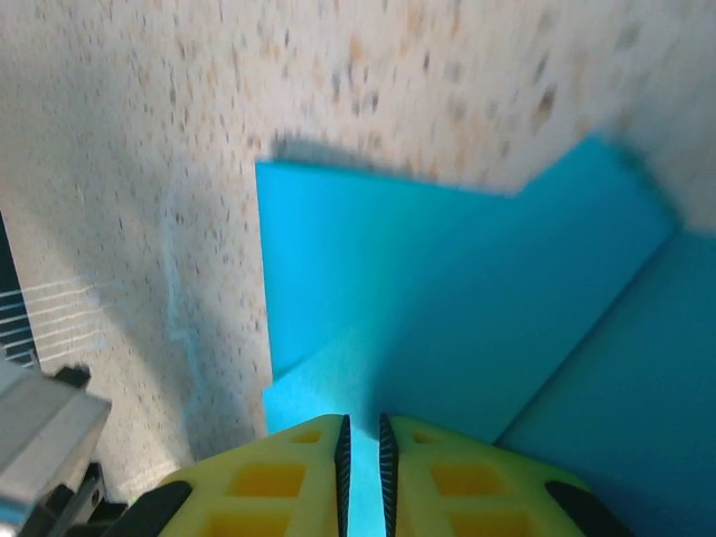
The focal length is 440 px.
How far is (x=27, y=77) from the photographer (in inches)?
9.86

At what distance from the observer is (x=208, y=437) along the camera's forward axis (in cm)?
17.9

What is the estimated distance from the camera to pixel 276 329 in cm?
11.7

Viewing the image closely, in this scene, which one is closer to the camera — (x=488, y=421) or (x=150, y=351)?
(x=488, y=421)

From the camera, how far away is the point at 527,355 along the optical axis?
6.6 centimetres

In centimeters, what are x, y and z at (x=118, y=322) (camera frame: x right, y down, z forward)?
(-13.1, 2.7, 23.6)

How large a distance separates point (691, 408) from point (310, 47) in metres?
0.085

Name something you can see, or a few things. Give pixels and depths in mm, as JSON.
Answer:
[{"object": "paper", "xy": [448, 280], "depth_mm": 73}]

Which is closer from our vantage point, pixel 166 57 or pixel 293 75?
pixel 293 75

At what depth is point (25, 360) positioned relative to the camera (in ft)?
1.929

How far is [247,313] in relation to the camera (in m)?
0.129

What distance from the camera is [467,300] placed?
0.235 feet

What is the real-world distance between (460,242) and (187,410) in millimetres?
163

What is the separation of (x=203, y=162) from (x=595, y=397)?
0.114m

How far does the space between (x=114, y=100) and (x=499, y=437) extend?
17.4cm

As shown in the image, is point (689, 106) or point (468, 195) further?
point (468, 195)

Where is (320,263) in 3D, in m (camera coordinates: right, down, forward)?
(-0.009, -0.002, 0.096)

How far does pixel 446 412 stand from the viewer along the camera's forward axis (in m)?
0.080
